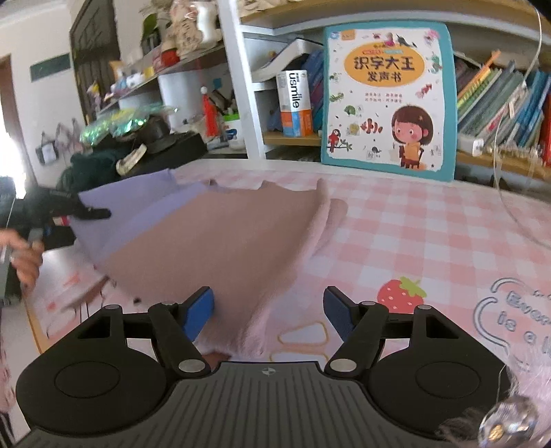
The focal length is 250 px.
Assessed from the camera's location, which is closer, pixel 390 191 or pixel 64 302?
pixel 64 302

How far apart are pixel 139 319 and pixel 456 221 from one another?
0.997 ft

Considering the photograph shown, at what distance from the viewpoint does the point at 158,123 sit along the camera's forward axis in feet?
1.946

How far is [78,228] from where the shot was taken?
28.8 centimetres

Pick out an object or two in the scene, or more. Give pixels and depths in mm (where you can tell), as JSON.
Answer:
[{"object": "tablecloth", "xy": [430, 234], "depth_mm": 224}, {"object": "book", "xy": [387, 100], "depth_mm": 353}, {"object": "garment", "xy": [220, 248]}]

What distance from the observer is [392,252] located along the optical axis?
0.214 m

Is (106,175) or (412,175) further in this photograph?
(106,175)

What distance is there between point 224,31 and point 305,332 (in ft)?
1.884

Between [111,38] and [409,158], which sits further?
[111,38]

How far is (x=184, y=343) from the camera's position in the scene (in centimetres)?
6.4

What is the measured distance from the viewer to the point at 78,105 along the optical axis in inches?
71.99

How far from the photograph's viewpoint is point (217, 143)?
2.424 ft

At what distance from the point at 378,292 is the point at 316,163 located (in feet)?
1.108

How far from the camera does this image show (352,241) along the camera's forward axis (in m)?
0.241

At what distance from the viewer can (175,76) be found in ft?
2.483

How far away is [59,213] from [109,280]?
4.93 inches

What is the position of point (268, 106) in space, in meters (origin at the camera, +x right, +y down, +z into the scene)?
(0.004, -0.282, 0.545)

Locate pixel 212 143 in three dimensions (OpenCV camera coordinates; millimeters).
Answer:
(-162, -260, 742)
